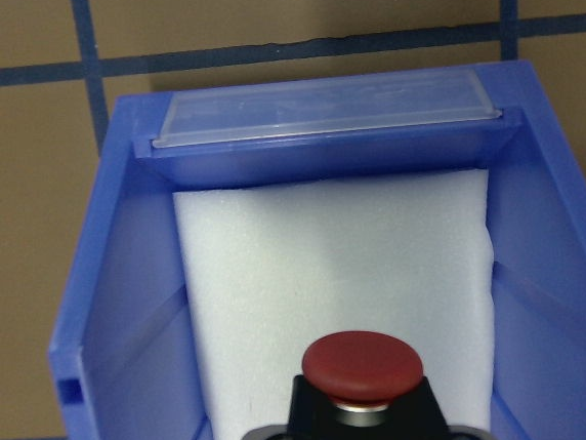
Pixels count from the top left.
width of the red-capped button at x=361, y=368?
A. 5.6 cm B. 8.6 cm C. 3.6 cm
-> C
